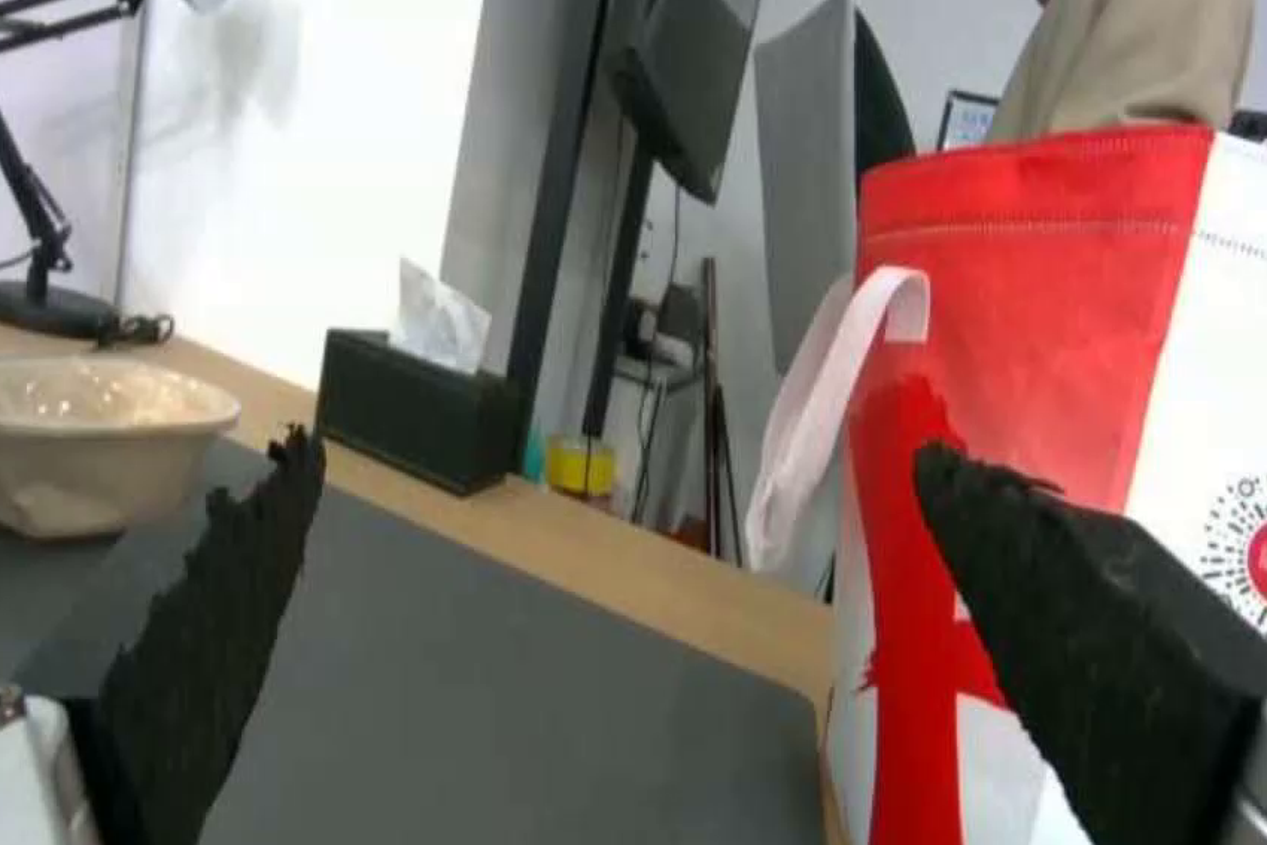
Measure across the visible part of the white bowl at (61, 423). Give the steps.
Real span ≈ 11.9 cm
Edges: (60, 537), (63, 358)
Apparent span = √((63 - 60)² + (537 - 358)²) = 179 px
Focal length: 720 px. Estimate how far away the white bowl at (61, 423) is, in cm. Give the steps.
Depth = focal length · real span / apparent span = 720 · 11.9 / 179 = 47.9 cm
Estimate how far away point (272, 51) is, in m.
0.988
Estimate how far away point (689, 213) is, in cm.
298.4
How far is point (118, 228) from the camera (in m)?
1.094
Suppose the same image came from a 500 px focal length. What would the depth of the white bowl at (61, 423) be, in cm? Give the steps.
Depth = focal length · real span / apparent span = 500 · 11.9 / 179 = 33.2 cm
